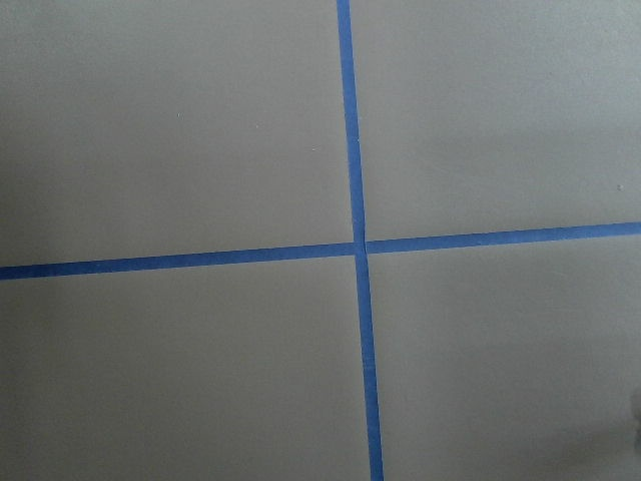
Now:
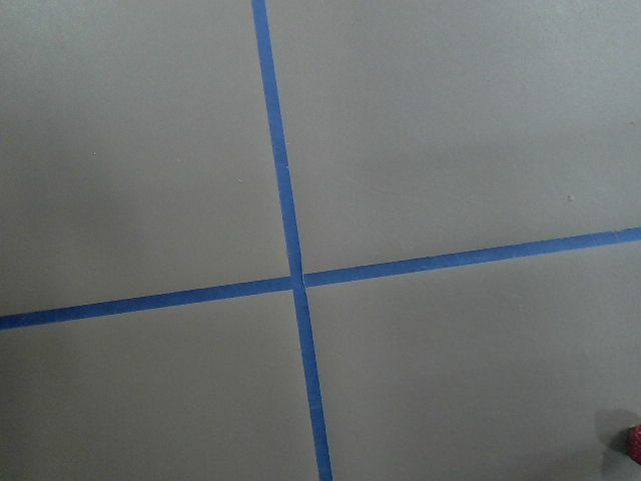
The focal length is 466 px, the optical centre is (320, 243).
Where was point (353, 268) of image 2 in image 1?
[412, 238]
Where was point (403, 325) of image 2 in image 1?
[456, 295]
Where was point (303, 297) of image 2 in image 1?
[364, 262]
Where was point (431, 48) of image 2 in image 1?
[498, 39]
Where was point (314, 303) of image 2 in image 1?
[374, 269]
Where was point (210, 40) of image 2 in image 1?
[294, 17]
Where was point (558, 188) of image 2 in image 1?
[609, 177]
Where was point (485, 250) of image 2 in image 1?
[538, 230]
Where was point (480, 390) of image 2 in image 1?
[525, 362]
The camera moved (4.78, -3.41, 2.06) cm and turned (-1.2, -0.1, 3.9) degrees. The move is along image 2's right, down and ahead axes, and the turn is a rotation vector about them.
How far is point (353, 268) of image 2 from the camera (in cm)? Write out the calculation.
Match in image 1: (412, 238)
Lens distortion: small
Without the rotation = (412, 238) rotated by (1.2, 0.1, -3.9) degrees = (412, 222)
Disparity in x = 412 − 353 = 59 px
Pixels from centre = 412 − 320 = 92 px
Depth = (focal length × move right − pixels from centre × move ahead) ÷ disparity = (466 × 4.78 − 92 × 2.06) ÷ 59 = (2227.48 − 189.52) ÷ 59 = 2037.96 ÷ 59 = 34.5 cm
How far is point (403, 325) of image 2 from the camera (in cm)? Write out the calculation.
Match in image 1: (456, 295)
Lens distortion: small
Without the rotation = (456, 295) rotated by (1.2, 0.1, -3.9) degrees = (460, 276)
Disparity in x = 460 − 403 = 57 px
Pixels from centre = 460 − 320 = 140 px
Depth = (focal length × move right − pixels from centre × move ahead) ÷ disparity = (466 × 4.78 − 140 × 2.06) ÷ 57 = (2227.48 − 288.4) ÷ 57 = 1939.08 ÷ 57 = 34.0 cm
